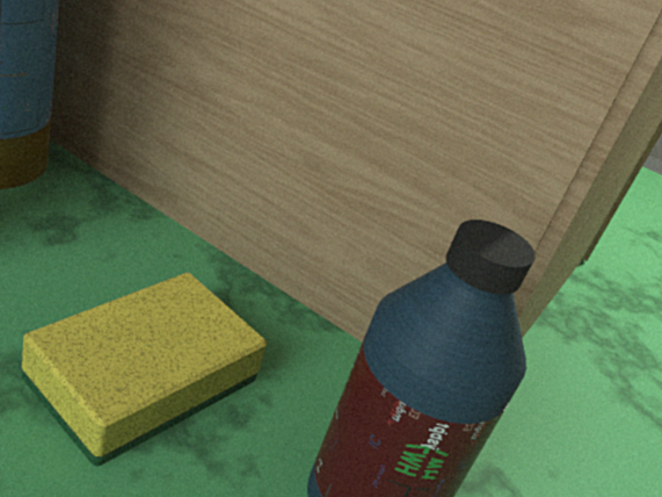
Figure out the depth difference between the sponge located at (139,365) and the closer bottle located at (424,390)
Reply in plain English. The sponge located at (139,365) is farther by 7.0 centimetres.
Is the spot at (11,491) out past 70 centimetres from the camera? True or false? false
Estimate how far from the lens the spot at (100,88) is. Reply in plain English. I'd say 51.5 centimetres.
